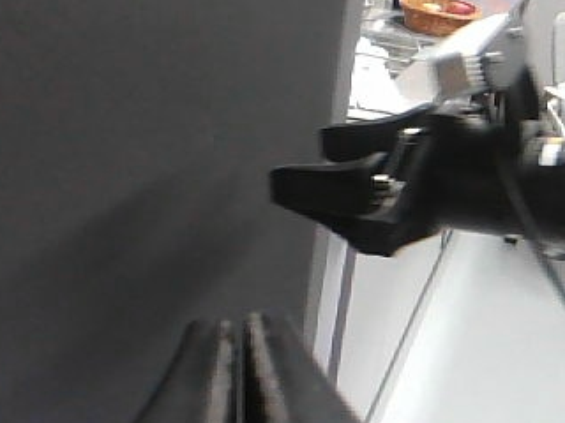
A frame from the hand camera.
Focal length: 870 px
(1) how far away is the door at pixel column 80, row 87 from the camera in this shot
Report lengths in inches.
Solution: The door at pixel column 80, row 87 sits about 17.9 in away.
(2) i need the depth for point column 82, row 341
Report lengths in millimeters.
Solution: 523 mm.
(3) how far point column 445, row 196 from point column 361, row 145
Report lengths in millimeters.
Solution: About 96 mm, straight-line.
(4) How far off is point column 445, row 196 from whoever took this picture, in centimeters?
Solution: Approximately 48.1 cm.
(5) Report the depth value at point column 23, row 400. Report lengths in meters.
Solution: Depth: 0.484 m.
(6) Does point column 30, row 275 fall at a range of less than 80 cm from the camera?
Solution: yes
